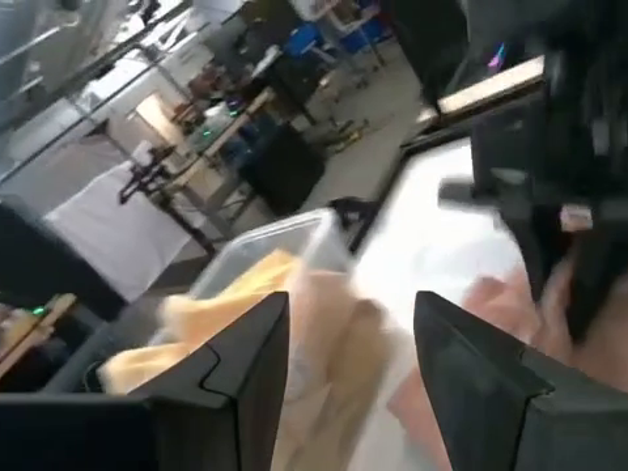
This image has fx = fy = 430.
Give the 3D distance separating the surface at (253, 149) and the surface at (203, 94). 3.5 feet
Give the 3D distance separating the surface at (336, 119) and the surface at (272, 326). 15.9 feet
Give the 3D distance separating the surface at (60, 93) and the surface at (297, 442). 16.6 feet
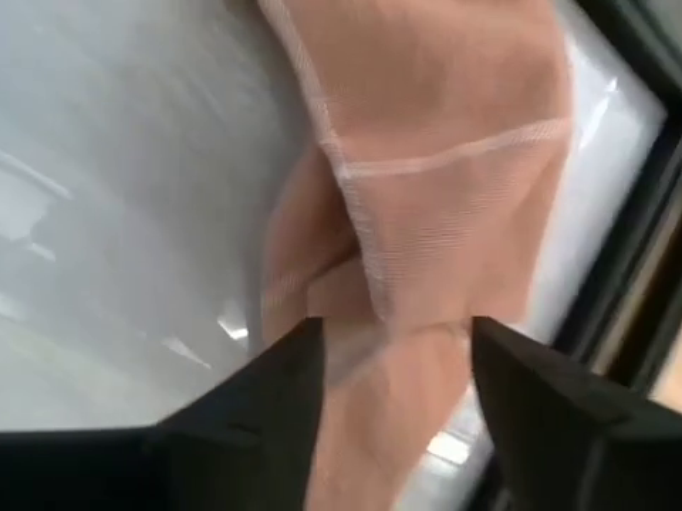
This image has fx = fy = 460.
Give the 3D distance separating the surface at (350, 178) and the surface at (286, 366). 0.3 feet
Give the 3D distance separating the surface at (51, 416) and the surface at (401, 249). 0.5 feet
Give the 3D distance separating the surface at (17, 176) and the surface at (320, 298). 0.4 feet
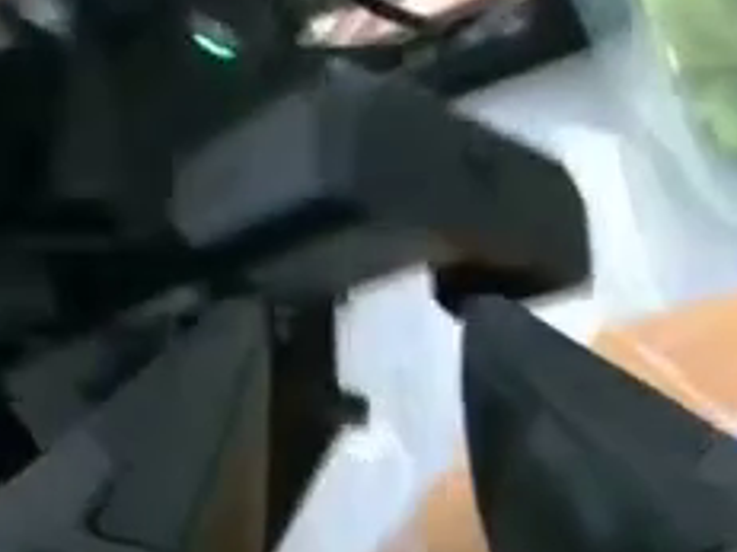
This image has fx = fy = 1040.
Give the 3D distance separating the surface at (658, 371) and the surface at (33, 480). 0.7 feet
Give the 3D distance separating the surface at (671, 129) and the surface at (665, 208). 0.1 feet
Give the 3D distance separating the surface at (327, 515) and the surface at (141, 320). 0.5 feet
